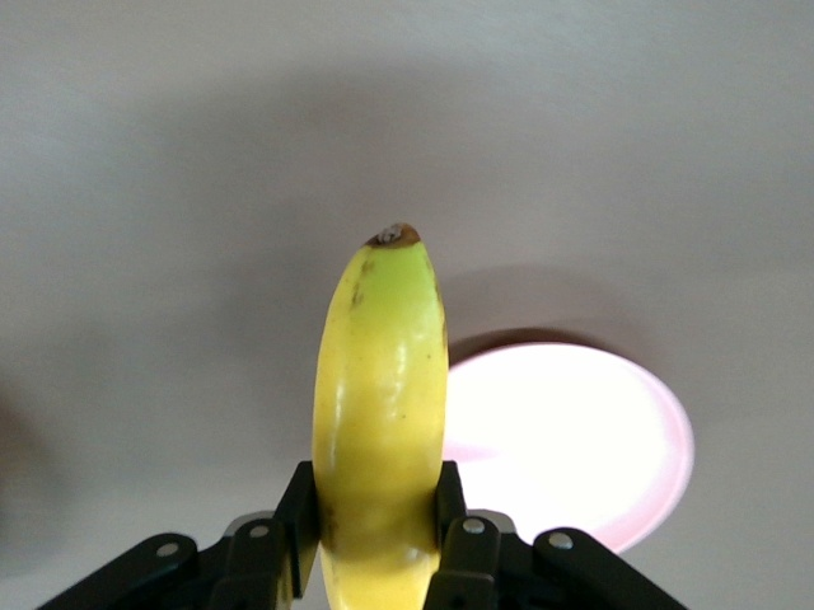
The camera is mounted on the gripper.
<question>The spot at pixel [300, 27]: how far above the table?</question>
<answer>The spot at pixel [300, 27] is 0.0 centimeters above the table.</answer>
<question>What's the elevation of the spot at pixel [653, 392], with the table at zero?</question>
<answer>Measured up from the table, the spot at pixel [653, 392] is at 1.9 centimeters.</answer>
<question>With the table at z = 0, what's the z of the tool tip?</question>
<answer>The tool tip's height over the table is 14.3 centimeters.</answer>
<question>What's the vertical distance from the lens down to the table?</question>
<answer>The camera is 26.4 centimeters above the table.</answer>
